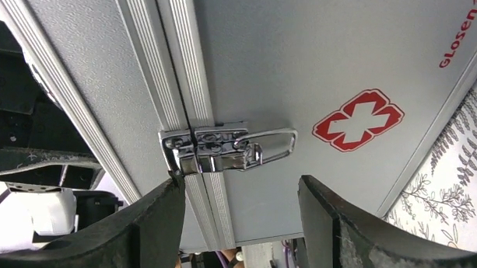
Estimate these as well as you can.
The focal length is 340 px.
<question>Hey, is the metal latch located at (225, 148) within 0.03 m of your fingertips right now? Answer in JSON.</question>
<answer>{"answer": true}</answer>
